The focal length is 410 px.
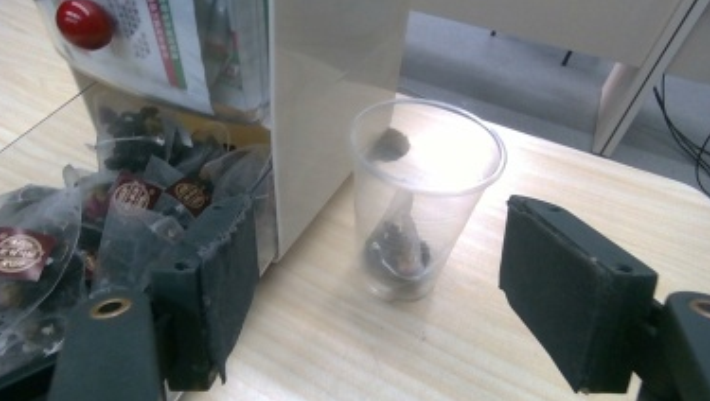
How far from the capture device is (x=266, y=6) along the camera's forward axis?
13.6cm

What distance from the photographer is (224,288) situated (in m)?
0.078

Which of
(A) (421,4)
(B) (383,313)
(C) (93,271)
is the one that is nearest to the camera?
(C) (93,271)

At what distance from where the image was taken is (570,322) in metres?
0.077

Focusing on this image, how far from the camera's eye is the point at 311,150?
7.88 inches

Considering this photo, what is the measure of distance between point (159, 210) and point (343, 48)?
0.114 m

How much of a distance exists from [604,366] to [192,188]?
18.2 centimetres

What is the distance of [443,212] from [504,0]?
1.394m

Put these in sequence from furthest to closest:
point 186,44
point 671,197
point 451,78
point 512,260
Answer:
point 451,78, point 671,197, point 186,44, point 512,260

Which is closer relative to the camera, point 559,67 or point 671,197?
point 671,197

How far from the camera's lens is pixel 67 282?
166 mm

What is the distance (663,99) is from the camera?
1.735 meters

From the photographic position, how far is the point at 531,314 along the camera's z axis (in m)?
0.090

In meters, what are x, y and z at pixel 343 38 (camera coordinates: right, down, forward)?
(-0.005, -0.074, 0.186)

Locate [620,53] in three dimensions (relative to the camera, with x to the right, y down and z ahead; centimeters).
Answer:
(81.4, -45.2, 127.4)

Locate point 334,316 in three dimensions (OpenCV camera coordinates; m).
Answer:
(-0.011, 0.062, 0.220)

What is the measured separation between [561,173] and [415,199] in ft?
0.706

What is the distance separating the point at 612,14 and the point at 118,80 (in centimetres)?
144.2

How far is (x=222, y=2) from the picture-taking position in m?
0.133

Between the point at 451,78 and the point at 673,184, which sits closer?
the point at 673,184

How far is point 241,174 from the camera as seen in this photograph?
200 millimetres

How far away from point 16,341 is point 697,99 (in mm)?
2304

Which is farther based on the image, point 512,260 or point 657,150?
point 657,150
